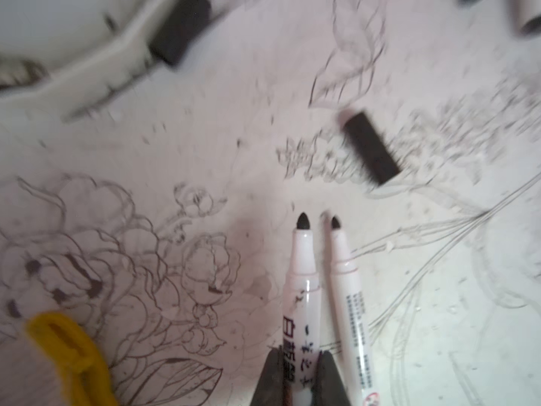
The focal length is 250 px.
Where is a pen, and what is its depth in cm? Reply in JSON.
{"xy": [344, 270], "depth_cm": 11.8}
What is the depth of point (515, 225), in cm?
14.0
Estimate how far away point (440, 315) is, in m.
0.13
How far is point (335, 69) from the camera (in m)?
0.13
